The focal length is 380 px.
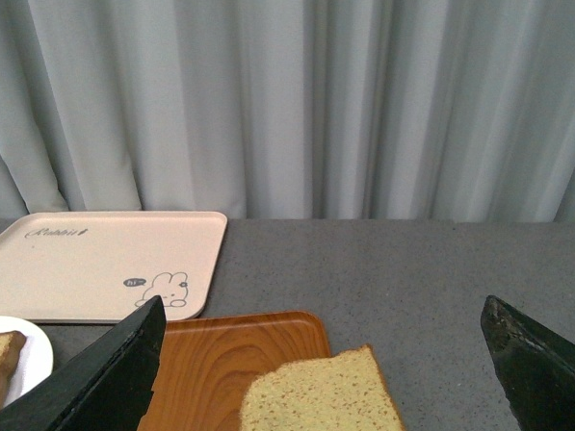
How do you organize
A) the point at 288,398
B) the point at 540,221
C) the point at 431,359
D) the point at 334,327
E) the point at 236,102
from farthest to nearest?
the point at 540,221
the point at 236,102
the point at 334,327
the point at 431,359
the point at 288,398

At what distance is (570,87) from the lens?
1.955 ft

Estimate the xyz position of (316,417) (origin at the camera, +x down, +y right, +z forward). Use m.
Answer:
(0.182, 0.026, 0.342)

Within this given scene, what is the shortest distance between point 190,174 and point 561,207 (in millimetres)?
673

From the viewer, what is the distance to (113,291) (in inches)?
20.99

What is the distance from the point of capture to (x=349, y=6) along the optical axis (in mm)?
553

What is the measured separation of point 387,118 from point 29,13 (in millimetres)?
563

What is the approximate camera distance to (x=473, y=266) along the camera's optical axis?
0.58 metres

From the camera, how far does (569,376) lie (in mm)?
72

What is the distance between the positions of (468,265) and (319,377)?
331mm

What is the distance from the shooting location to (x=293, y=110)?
610mm

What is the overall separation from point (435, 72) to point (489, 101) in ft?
0.35

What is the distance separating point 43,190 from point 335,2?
57.9 cm

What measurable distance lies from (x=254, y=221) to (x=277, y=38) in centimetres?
31.1

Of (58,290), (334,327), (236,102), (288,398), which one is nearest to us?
(288,398)

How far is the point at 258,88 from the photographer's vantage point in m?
0.60

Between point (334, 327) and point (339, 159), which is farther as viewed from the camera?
point (339, 159)

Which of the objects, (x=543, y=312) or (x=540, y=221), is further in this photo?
(x=540, y=221)

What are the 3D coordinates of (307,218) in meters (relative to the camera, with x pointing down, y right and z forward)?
(0.006, 0.037, 0.712)

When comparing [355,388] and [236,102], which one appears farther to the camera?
[236,102]

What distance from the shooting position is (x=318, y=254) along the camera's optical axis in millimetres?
613

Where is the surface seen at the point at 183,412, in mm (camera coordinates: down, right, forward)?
(196, -103, 376)

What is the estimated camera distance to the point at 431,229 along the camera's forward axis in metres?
0.68
